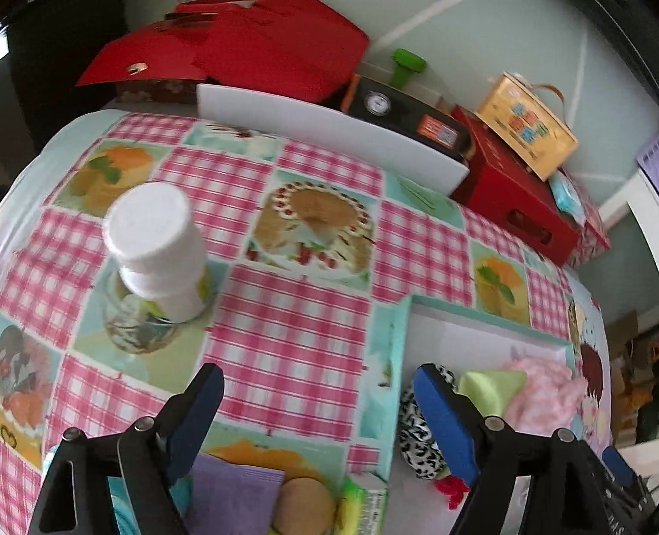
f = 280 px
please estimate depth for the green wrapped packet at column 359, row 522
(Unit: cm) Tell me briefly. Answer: 11.5 centimetres from the camera.
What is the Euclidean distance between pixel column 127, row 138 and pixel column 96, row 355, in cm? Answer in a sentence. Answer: The distance is about 26.7 centimetres.
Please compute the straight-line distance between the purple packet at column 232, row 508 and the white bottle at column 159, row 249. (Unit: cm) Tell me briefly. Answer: Roughly 15.7 centimetres in a straight line.
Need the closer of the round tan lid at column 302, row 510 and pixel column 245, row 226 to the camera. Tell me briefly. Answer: Looks like the round tan lid at column 302, row 510.
